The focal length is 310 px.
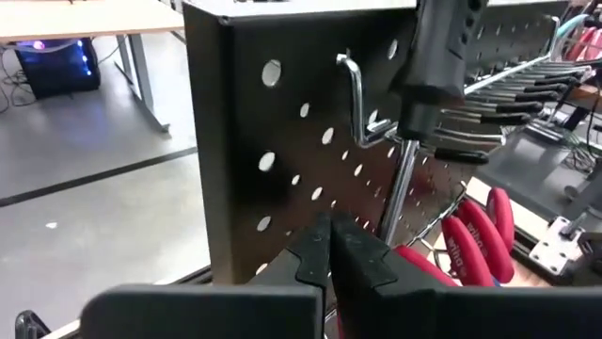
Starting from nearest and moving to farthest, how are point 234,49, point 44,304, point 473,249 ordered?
point 234,49, point 473,249, point 44,304

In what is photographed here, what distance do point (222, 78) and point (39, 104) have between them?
9.649 ft

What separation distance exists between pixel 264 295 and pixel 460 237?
25.3cm

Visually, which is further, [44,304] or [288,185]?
[44,304]

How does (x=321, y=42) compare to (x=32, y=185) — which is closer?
(x=321, y=42)

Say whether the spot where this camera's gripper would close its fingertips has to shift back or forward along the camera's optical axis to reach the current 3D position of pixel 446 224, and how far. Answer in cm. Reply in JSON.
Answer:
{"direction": "forward", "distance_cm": 15.7}

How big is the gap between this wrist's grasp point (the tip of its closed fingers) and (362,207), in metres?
0.045

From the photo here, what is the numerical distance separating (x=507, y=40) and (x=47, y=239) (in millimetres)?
1820

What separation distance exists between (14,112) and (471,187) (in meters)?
2.843

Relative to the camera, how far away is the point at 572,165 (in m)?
2.327

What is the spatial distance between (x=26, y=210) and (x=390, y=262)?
201.0 centimetres

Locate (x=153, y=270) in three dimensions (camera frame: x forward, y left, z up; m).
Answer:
(1.336, 0.658, -0.435)

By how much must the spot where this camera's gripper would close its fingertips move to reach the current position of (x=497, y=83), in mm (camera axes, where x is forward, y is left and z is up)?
(54, -95, 67)

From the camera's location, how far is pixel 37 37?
57.03 inches

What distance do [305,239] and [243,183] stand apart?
0.077 ft

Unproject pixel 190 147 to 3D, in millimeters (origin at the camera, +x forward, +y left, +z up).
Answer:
(2048, 756, 167)

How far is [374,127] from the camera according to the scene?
0.354 ft

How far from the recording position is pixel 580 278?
51.8cm

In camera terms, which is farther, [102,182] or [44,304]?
[102,182]

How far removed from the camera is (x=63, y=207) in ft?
5.064

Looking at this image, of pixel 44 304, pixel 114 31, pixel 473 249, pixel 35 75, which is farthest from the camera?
pixel 35 75

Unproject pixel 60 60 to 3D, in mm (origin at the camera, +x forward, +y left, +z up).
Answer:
(2159, 1735, 798)

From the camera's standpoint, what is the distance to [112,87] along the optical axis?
8.433ft

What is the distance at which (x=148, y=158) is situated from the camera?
190.4cm

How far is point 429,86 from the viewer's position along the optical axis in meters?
0.086

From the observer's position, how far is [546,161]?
231.7cm

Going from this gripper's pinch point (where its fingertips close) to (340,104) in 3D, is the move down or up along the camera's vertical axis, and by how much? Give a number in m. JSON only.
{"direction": "up", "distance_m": 0.040}
